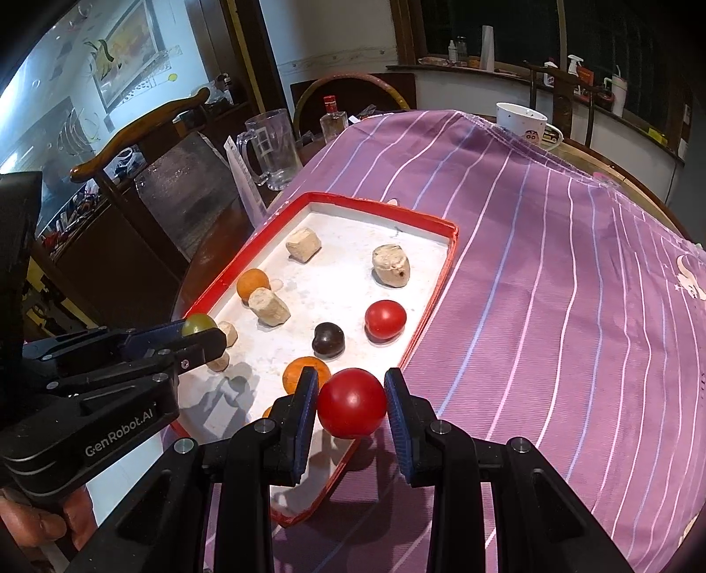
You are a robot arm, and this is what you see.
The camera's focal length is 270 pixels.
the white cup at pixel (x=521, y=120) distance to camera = 309 mm
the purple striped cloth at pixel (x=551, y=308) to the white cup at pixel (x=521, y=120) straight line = 345 mm
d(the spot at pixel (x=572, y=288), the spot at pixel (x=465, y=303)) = 134 mm
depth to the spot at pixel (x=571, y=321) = 196 mm
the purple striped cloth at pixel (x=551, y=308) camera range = 208 mm
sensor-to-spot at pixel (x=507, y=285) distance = 232 mm
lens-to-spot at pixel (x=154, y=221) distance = 459 mm
